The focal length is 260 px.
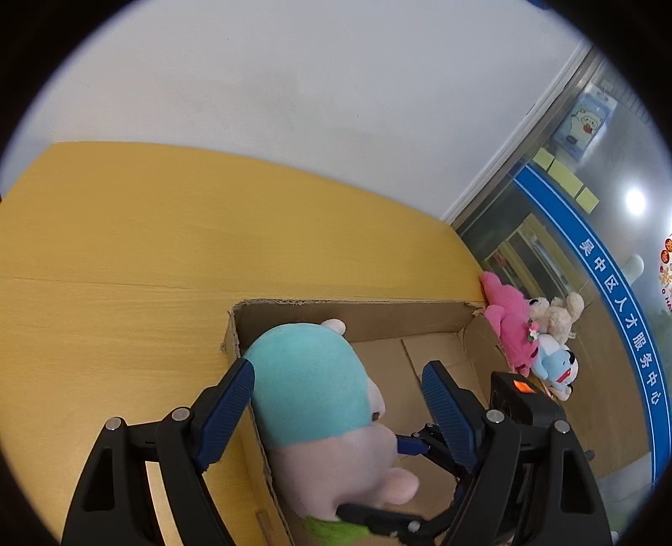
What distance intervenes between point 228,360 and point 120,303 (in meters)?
0.133

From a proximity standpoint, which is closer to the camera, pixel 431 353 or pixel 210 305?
pixel 210 305

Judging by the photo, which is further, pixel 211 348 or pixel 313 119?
pixel 313 119

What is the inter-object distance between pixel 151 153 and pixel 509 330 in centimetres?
84.1

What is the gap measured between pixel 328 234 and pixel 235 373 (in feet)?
1.271

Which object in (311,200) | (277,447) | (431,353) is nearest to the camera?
(277,447)

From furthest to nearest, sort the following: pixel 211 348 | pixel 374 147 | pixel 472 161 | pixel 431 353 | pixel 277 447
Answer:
pixel 472 161, pixel 374 147, pixel 431 353, pixel 211 348, pixel 277 447

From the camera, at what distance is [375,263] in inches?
18.73

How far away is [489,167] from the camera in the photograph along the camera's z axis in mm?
736

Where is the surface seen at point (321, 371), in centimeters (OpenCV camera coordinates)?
(-1.0, 5.2, 15.7)

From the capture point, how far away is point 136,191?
285 millimetres

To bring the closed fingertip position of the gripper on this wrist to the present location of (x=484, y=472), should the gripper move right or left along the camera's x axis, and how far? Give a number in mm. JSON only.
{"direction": "right", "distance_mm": 38}

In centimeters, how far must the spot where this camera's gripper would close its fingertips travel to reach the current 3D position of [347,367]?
4.3

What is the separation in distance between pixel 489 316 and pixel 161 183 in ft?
2.329

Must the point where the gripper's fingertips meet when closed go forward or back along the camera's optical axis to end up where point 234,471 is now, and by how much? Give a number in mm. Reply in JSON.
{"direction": "forward", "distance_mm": 38}

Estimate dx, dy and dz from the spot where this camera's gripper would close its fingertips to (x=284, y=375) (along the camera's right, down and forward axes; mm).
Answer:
(-33, 19, 22)

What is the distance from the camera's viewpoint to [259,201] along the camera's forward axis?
419 millimetres

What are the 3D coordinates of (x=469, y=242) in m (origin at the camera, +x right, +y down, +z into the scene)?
(0.539, -0.190, 0.947)

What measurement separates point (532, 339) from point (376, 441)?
48.5 centimetres

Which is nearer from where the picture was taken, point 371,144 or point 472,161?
point 371,144

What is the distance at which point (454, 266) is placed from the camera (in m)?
0.689

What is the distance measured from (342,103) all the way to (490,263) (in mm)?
778

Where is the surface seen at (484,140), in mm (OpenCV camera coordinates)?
(475, -481, 635)

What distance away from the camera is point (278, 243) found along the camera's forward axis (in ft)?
1.233

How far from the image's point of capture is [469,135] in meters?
0.610

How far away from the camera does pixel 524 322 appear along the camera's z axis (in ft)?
1.542

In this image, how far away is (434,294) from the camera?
20.56 inches
